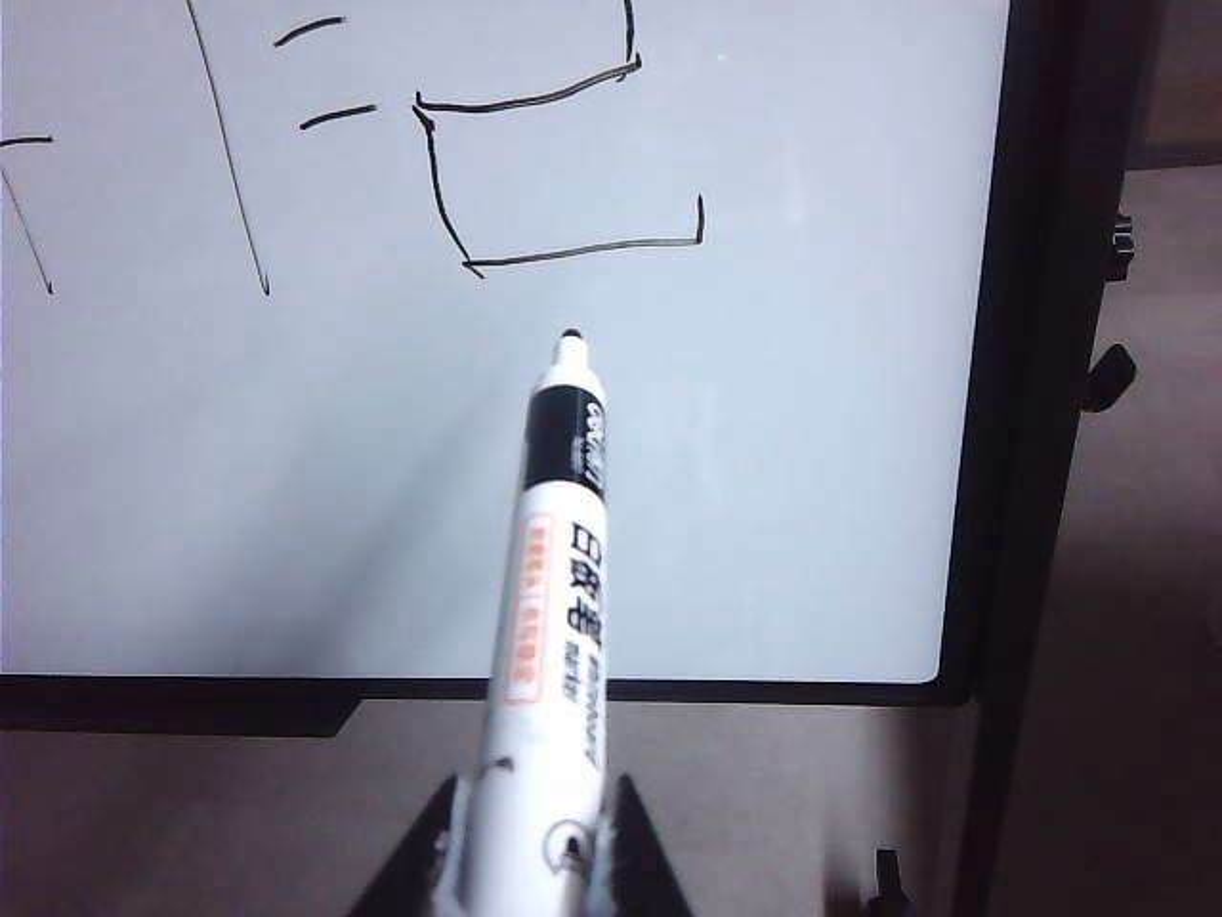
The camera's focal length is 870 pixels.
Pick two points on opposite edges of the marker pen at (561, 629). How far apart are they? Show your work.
Real size ≈ 1.3 cm
Edges: (500, 620), (602, 635)
Apparent size = √((602 - 500)² + (635 - 620)²) = 103 px
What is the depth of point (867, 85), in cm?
28.4
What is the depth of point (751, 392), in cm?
35.4
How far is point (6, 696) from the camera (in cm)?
52.0
